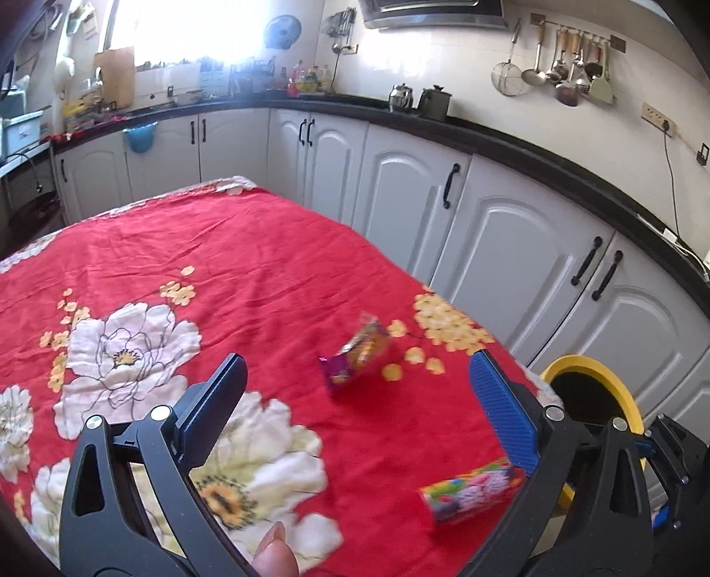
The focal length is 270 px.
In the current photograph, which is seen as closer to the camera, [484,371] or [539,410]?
[539,410]

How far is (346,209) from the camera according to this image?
1.062m

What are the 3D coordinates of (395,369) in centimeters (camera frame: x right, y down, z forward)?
(3.5, 7.4, 22.5)

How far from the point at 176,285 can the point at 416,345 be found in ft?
0.851

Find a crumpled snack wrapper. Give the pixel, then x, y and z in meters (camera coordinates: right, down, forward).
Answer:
(357,351), at (0.003, 0.052, 0.205)

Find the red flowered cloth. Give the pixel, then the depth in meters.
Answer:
[222, 266], 0.291 meters

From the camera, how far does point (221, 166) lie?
1.298m

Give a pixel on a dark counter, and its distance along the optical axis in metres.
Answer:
(533, 147), 0.843 metres

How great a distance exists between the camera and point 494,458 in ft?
0.528

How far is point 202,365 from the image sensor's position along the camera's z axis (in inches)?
7.50

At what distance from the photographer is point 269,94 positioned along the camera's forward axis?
1.398 metres

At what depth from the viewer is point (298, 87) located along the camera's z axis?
141.8cm

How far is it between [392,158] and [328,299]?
0.672 meters

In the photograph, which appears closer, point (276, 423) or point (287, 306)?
point (276, 423)

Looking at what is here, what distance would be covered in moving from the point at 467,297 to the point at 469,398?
0.582 m

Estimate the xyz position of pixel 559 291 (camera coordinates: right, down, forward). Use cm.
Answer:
(47.9, 2.0, 50.9)

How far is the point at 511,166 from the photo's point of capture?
50.9cm

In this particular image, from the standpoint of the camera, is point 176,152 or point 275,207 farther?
point 176,152

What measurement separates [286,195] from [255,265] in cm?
123.7

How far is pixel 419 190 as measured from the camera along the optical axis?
755mm
